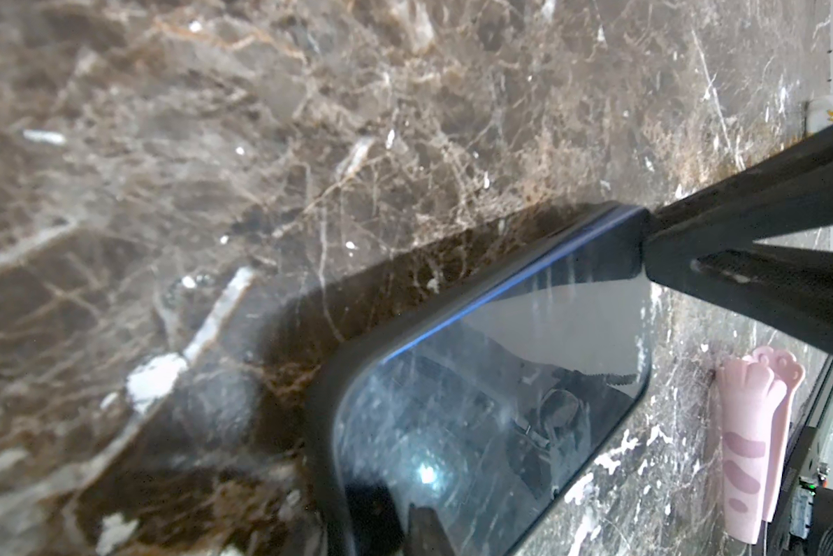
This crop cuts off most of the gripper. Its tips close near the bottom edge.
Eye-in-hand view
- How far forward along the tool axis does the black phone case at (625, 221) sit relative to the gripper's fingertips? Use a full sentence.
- Looking down the gripper's axis, the fingertips are behind the black phone case at (625, 221) by 0.084 m.
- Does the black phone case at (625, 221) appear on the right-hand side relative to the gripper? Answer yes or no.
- Yes.
